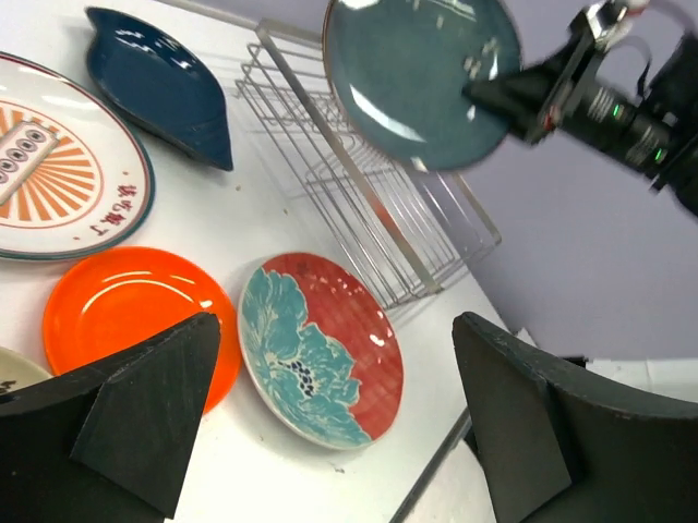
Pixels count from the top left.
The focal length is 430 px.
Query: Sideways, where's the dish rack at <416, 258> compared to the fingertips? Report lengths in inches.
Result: Estimate: 3.0 inches right.
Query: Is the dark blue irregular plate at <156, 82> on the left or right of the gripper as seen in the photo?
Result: Left!
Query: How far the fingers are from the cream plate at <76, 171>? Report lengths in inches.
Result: I'd put it at 13.0 inches.
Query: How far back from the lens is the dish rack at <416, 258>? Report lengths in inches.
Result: Its depth is about 18.5 inches.
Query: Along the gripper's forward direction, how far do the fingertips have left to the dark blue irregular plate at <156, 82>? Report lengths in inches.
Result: Around 14.9 inches forward.
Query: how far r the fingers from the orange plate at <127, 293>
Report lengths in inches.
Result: 10.1 inches, roughly.
